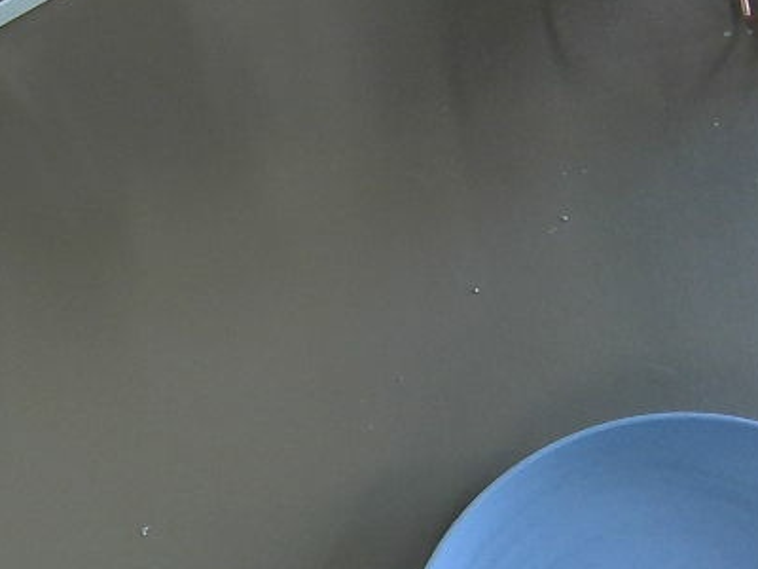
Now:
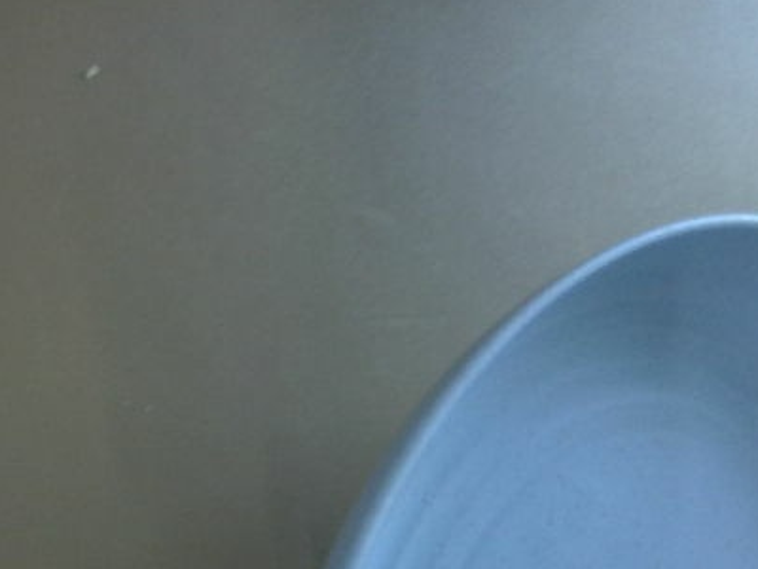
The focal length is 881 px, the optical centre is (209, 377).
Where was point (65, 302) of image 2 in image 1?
[483, 400]
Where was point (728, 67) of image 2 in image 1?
out of view
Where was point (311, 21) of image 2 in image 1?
[648, 227]
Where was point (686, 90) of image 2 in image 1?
out of view
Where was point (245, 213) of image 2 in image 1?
[599, 348]
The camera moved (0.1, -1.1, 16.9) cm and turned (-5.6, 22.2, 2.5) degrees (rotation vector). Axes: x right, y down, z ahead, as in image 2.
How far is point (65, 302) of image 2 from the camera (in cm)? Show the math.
Same point in image 1: (483, 400)
Lens distortion: small
Corrected for the turn = (483, 400) rotated by (5.6, -22.2, -2.5) degrees = (132, 309)
Disparity in x = 132 - 65 = 67 px
Pixels from centre = 132 - 209 = -77 px
Depth = (focal length * move right - pixels from centre * move ahead) / disparity = (881 * 0.1 - (-77) * 16.9) / 67 = (88.1 - (-1301.3)) / 67 = 1389.4 / 67 = 20.7 cm
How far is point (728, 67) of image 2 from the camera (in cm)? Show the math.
Same point in image 1: out of view, so can't triangulate
Estimated depth ≈ 28.7 cm
